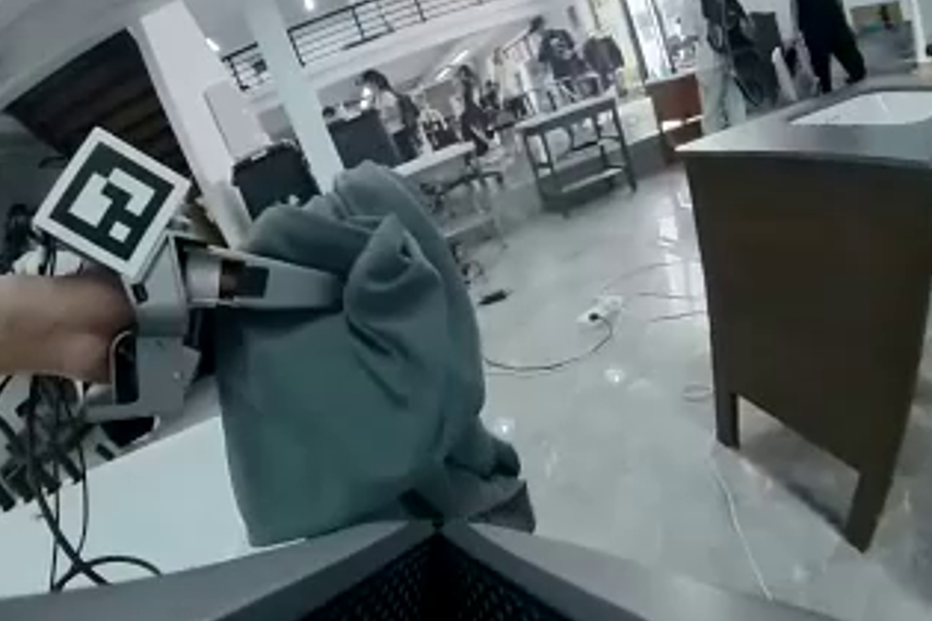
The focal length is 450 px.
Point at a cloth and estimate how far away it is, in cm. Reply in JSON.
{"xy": [347, 415], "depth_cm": 27.0}
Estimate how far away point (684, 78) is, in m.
3.079
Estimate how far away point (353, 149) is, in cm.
325.5
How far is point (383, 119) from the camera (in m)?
3.372
